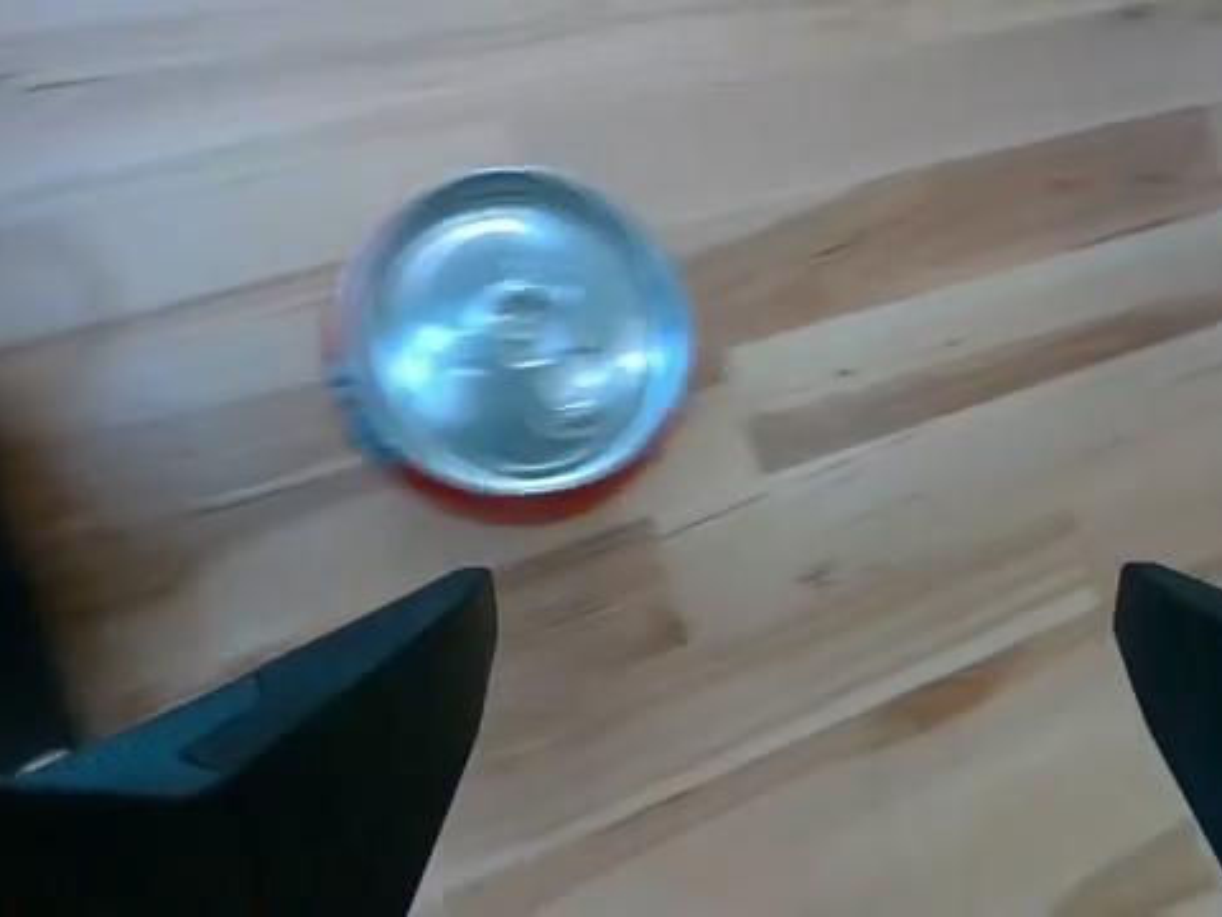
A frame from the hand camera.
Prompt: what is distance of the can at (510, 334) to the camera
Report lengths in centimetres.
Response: Somewhere near 13.6 cm.

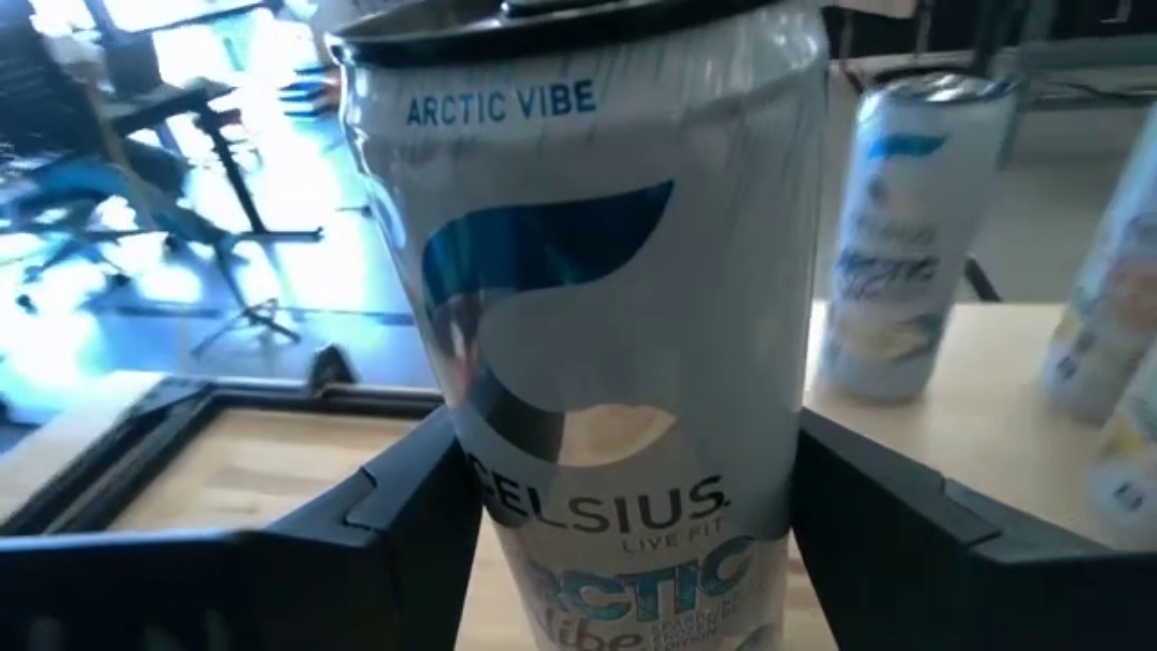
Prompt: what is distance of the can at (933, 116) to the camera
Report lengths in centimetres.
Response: Somewhere near 23.2 cm.

